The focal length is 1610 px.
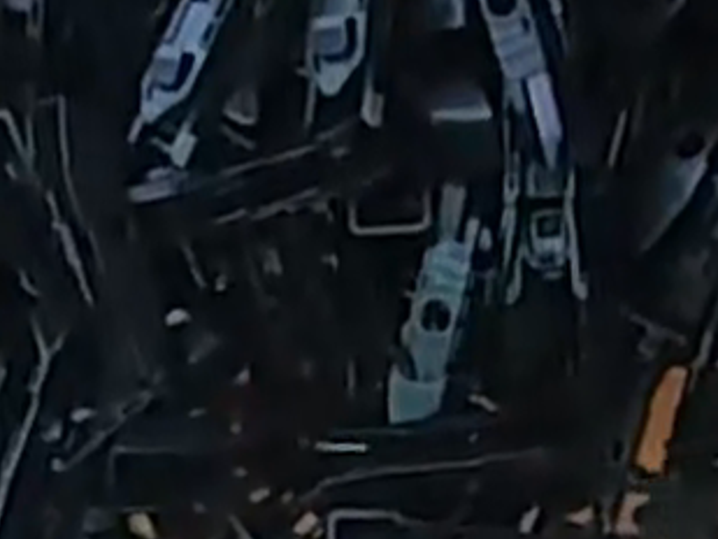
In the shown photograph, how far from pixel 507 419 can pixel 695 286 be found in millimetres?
56

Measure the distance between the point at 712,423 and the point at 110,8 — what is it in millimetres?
174

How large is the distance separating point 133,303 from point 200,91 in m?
0.048

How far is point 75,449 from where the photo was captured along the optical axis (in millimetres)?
360

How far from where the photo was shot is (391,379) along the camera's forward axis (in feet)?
1.239

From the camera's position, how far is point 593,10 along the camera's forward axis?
37.0 cm

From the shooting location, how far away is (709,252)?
1.262 feet

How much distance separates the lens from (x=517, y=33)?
353mm

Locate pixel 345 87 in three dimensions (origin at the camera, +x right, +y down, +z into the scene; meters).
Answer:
(-0.003, -0.039, 0.352)

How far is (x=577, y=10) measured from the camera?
1.211 ft

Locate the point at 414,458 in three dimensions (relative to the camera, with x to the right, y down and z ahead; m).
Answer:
(0.013, 0.044, 0.370)

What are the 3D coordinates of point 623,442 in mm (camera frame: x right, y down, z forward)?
(64, 42, 385)

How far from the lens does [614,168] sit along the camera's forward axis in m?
0.374

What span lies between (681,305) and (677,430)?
0.102 ft

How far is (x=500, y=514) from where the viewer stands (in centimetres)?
37.8

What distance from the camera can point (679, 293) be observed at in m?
0.386

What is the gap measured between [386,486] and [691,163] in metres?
0.102

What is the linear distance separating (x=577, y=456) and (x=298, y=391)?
2.77 inches
